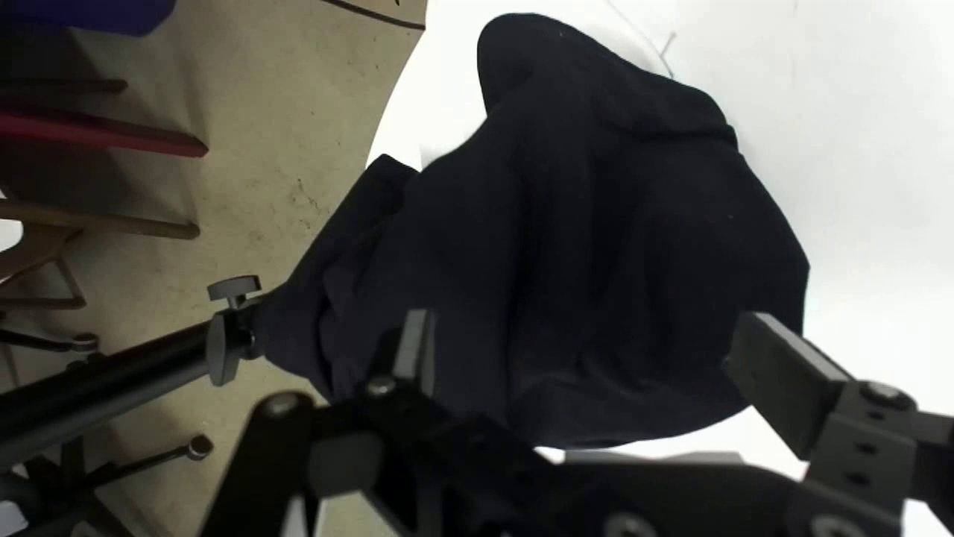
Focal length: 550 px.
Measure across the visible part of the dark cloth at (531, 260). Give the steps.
Physical size ~ 17.2 cm
Edge pixels: (415, 171), (731, 414)
Size in pixels = sqrt((731 - 415)**2 + (414 - 171)**2) = 399 px
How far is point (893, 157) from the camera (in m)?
0.40
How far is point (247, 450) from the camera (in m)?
0.10
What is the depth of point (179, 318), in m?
1.62
